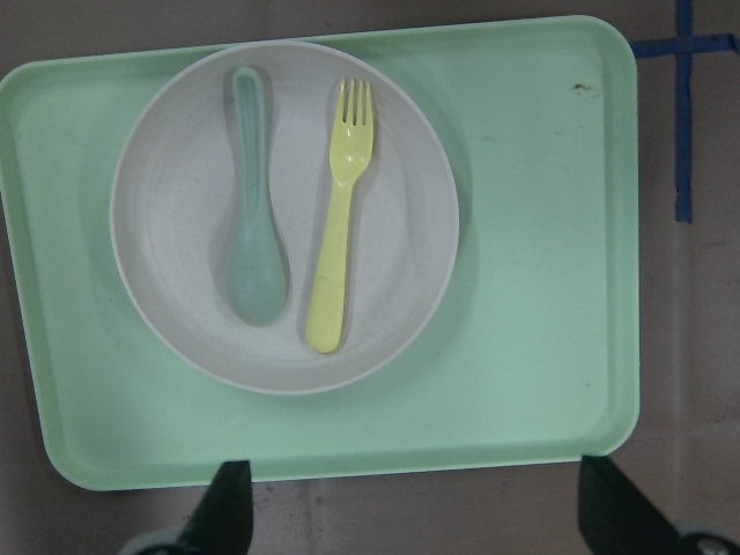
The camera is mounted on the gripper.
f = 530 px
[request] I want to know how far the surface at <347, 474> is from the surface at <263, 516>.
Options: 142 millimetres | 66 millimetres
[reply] 66 millimetres
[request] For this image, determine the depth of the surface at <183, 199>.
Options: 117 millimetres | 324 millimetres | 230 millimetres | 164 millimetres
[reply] 324 millimetres
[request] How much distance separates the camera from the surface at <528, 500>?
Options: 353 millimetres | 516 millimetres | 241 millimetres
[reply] 353 millimetres
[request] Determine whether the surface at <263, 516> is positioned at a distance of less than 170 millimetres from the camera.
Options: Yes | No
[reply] No
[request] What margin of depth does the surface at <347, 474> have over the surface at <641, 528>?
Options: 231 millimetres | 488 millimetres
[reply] 231 millimetres
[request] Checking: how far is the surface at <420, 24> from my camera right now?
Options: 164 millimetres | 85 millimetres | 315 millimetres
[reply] 315 millimetres
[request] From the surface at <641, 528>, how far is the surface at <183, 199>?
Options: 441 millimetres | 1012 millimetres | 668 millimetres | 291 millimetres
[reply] 291 millimetres
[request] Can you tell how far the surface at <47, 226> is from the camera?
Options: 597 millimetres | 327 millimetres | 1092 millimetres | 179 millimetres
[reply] 327 millimetres
